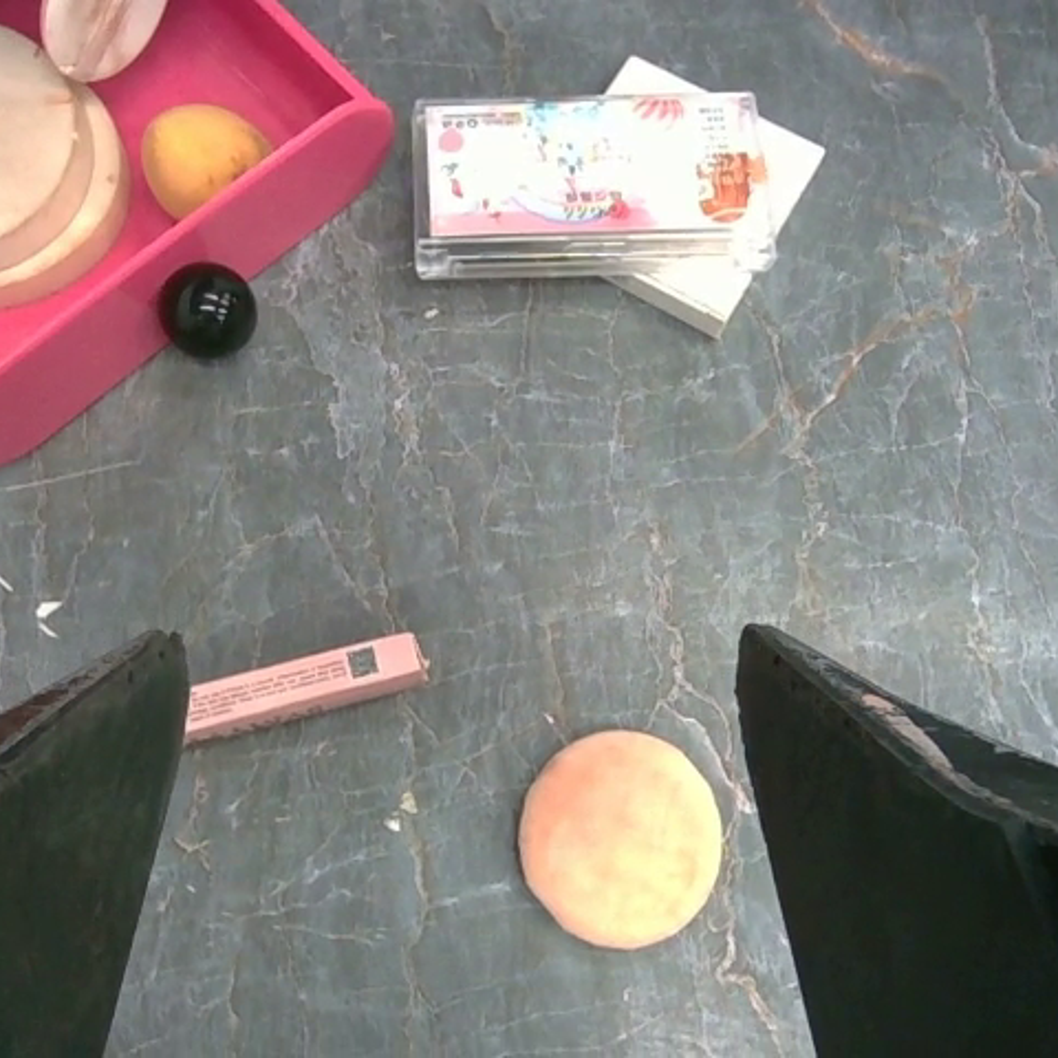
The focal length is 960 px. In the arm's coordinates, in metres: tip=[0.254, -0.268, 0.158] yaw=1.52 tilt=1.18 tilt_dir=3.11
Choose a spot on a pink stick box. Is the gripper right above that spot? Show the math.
Pink stick box: pixel (309, 684)
Going straight down, the gripper lands at: (485, 736)
Error right in the picture ≈ -0.050 m
Error up in the picture ≈ 0.013 m
Picture right, in the arm's axes = (cos(yaw), sin(yaw)) = (cos(1.52), sin(1.52)) = (0.051, 0.999)
Picture up, in the arm's axes = (-sin(yaw), cos(yaw)) = (-0.999, 0.051)
Move = error right * picture right + error up * picture up = -0.050 * (0.051, 0.999) + 0.013 * (-0.999, 0.051) = (-0.016, -0.049) m
Target = tip + move = (0.254, -0.268) + (-0.016, -0.049) = (0.238, -0.317) m
Length of the move = sqrt((-0.016)^2 + (-0.049)^2) = 0.052 m
Lined up (within 0.02 m)? 0.052 >= 0.02, so no
